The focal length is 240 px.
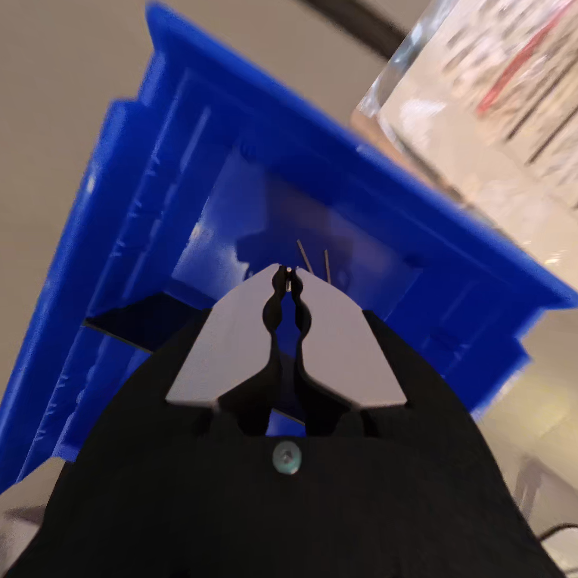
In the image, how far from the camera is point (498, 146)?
187 mm

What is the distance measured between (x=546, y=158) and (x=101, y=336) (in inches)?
13.94

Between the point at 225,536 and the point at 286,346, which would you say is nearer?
the point at 225,536

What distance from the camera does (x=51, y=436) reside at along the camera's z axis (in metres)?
0.172

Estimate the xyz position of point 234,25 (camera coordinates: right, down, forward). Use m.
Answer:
(-0.038, -0.182, 0.168)

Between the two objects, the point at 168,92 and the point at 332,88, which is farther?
the point at 332,88

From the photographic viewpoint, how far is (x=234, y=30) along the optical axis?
168 millimetres

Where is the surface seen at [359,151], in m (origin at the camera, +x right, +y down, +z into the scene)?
(0.028, -0.055, 0.097)

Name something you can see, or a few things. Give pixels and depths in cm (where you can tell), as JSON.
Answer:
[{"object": "tiny steel screw", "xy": [288, 282]}, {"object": "blue bin", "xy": [150, 218], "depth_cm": 14.0}]

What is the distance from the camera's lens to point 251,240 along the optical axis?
0.660 ft

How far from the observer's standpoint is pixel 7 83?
0.173 m

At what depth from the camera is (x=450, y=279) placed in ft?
0.571

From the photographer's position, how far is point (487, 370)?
130mm

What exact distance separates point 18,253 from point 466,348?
34.4 cm

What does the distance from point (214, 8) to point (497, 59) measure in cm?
20.3

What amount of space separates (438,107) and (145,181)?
208mm

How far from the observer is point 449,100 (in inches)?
7.06
